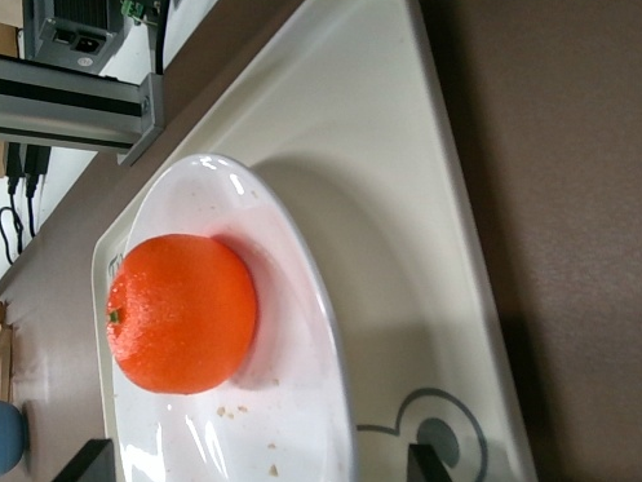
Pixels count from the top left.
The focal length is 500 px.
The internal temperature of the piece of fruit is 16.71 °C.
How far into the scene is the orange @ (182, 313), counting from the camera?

208 millimeters

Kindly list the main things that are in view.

Orange, plate, crumbs, tray, metal beam, cables

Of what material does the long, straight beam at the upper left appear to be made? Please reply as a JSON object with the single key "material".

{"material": "metal"}

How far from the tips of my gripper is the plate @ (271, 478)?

74 millimeters

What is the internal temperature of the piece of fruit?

16.71 °C

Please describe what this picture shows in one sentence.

An orange rests on a glossy white plate with a few crumbs, which sits on a cream-coloured tray on a brownish surface, with a metal beam and some electronic equipment in the background.

